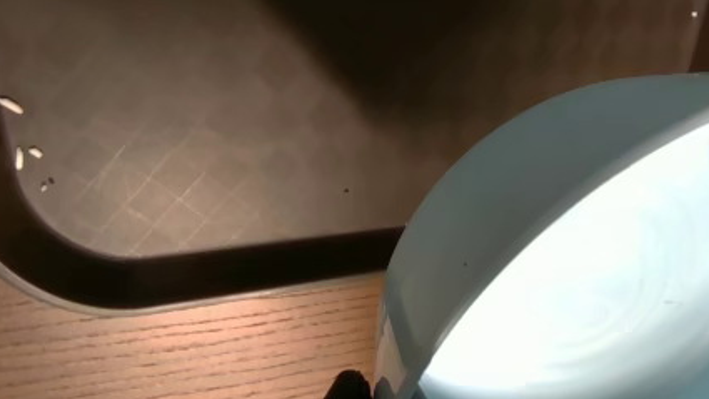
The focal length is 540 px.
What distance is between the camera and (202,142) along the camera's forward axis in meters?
0.183

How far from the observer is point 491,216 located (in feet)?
0.261

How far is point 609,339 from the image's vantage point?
0.439 feet

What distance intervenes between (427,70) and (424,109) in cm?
1.4

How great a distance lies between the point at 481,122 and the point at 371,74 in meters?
0.053

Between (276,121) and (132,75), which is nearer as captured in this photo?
(132,75)

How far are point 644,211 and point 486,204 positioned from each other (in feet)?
0.177

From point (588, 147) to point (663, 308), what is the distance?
0.263 feet

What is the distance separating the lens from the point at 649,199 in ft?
0.376

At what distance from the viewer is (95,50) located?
162mm

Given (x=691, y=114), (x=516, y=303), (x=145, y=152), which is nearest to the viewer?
(x=691, y=114)

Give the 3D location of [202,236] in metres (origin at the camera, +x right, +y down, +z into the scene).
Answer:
(-0.055, 0.013, 0.197)

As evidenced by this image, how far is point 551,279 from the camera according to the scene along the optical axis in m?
0.122

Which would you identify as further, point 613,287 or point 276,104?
point 276,104

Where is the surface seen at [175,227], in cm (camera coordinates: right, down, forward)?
(-6.3, 1.0, 19.3)

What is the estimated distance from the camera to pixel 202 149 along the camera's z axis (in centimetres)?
18.4

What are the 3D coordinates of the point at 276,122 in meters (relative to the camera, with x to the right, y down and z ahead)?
(-0.027, -0.026, 0.188)

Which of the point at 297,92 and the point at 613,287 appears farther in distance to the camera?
the point at 297,92

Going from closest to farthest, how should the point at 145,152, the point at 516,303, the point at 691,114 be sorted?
the point at 691,114
the point at 516,303
the point at 145,152

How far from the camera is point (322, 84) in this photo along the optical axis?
18.8cm

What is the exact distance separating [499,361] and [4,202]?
5.98 inches

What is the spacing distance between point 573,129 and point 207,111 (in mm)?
128

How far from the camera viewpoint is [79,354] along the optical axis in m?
0.204
